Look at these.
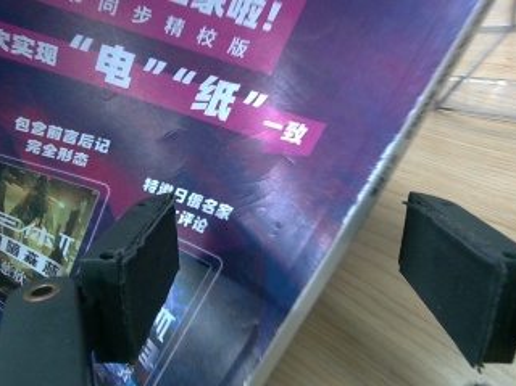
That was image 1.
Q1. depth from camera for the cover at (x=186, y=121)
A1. That's 123 mm.

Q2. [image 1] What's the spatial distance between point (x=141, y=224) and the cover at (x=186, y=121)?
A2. That's roughly 56 mm.

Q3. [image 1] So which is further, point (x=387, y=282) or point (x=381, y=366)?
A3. Point (x=387, y=282) is the farther one.

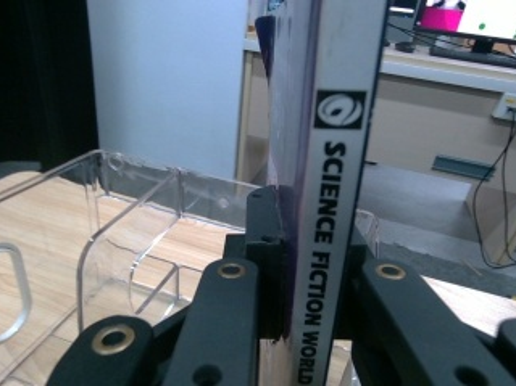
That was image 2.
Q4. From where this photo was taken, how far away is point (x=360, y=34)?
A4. Roughly 48 mm from the viewpoint.

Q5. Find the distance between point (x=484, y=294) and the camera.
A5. Point (x=484, y=294) sits about 391 mm away.

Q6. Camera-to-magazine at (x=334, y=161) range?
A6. Maybe 56 mm.

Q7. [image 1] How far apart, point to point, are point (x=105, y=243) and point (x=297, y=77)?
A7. ~81 mm

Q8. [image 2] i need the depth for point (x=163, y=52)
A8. Close to 1397 mm.

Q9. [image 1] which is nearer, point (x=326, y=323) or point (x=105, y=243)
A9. Point (x=105, y=243) is closer.

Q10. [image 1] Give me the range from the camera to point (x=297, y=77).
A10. The camera is 117 mm from point (x=297, y=77).

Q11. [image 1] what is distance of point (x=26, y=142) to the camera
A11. It's about 128 mm away.

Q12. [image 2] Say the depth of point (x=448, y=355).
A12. I'd estimate 50 mm.

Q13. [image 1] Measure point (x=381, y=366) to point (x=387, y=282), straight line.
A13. It comes to 38 mm.

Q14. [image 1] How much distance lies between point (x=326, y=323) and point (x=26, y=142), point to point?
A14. Close to 145 mm.

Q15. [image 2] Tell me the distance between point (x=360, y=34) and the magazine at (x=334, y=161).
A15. Close to 19 mm.

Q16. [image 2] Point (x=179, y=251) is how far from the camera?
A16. It's 403 mm away.

